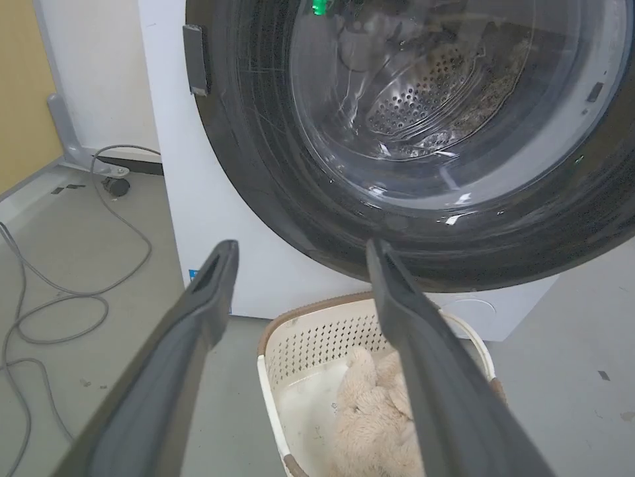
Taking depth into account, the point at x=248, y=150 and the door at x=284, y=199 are 7 cm apart.
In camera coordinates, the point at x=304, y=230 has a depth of 42 cm.
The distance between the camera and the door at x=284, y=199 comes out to 40 cm.
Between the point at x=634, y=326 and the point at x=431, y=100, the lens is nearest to the point at x=431, y=100.
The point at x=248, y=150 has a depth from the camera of 36 cm.
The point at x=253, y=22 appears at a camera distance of 30 cm.
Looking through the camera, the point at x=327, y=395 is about 55 cm away.
